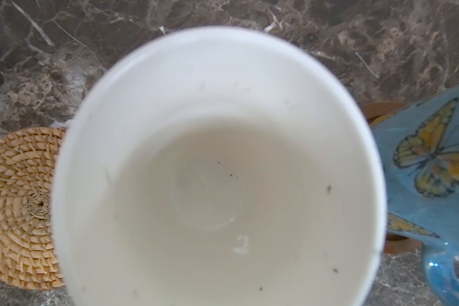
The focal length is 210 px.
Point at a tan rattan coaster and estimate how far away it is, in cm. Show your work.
Location: (7, 183)
Endpoints: (10, 284), (11, 133)
Size in pixels = √((11 - 10)² + (284 - 133)²) = 151 px
Physical size ≈ 9.9 cm
Distance from the camera = focal length × physical size / size in pixels = 210 × 9.9 / 151 = 13.8 cm
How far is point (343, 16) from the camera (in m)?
0.171
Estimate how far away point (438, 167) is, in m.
0.096
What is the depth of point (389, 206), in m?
0.128
